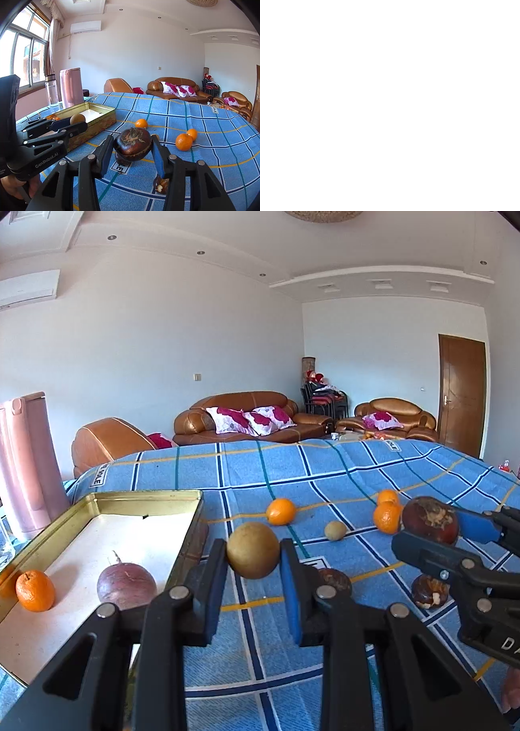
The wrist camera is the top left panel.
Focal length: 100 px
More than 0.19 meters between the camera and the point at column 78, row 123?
no
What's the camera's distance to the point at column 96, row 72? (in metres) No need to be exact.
around 2.3 meters
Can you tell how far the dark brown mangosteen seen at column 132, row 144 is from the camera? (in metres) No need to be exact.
around 0.1 meters
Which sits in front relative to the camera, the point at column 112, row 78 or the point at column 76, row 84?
the point at column 76, row 84
